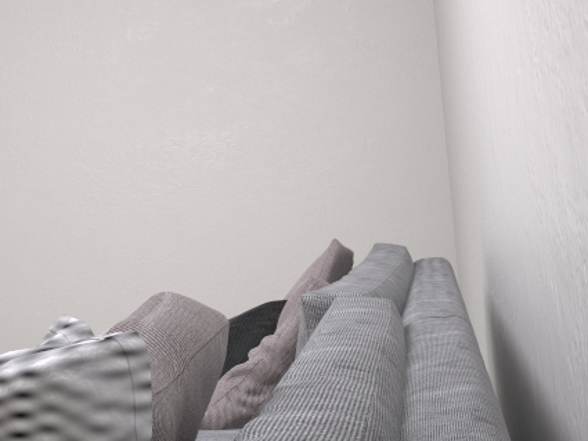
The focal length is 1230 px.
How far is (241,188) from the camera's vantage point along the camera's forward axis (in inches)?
264

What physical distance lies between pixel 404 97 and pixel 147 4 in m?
1.51

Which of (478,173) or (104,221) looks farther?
(104,221)

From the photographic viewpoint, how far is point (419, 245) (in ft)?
21.7

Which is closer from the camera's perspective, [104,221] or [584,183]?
[584,183]

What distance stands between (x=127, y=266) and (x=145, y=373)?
20.1 ft

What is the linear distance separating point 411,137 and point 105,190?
1.71 metres

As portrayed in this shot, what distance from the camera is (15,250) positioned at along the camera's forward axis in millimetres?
6860

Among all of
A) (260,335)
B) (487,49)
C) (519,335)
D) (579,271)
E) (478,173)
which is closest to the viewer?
(579,271)

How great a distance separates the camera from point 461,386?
4.03ft

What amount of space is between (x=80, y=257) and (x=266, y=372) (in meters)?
4.47

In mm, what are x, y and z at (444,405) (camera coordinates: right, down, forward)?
(138, 170, 1135)

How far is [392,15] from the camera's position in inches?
260

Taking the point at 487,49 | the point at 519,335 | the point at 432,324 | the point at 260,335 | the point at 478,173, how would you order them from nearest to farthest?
the point at 432,324
the point at 519,335
the point at 487,49
the point at 260,335
the point at 478,173

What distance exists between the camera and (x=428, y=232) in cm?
661

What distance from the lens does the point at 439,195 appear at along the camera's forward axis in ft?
21.7

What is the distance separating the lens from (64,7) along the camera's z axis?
22.3 feet

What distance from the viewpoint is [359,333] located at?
143 cm

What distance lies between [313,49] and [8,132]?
5.83 ft

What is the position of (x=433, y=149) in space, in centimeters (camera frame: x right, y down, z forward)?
(75, -38, 660)

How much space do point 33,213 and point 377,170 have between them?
1935mm

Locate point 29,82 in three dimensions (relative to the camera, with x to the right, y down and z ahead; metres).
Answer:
(-1.49, -0.78, 6.82)

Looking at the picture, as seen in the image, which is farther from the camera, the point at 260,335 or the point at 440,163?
the point at 440,163
